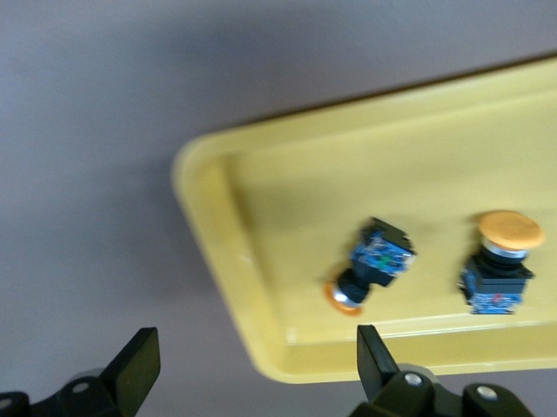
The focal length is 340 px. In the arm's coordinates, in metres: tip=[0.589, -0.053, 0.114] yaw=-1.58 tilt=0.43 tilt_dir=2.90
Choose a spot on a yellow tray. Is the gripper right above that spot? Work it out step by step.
Yellow tray: at (277, 195)
Going straight down, the gripper lands at: (281, 207)
Offset right in the picture ≈ -0.003 m
Offset up in the picture ≈ 0.010 m
Picture right, in the arm's axes = (cos(yaw), sin(yaw)) = (cos(-1.58), sin(-1.58)) = (-0.009, -1.000)
Picture up, in the arm's axes = (-sin(yaw), cos(yaw)) = (1.000, -0.009)
Move = offset right × picture right + offset up × picture up = -0.003 × (-0.009, -1.000) + 0.010 × (1.000, -0.009) = (0.010, 0.003) m
Goal = tip + move = (0.589, -0.053) + (0.010, 0.003) = (0.599, -0.050) m
Distance to move = √(0.010² + 0.003²) = 0.010 m
Lined up (within 0.02 m)? 0.010 < 0.02, so yes
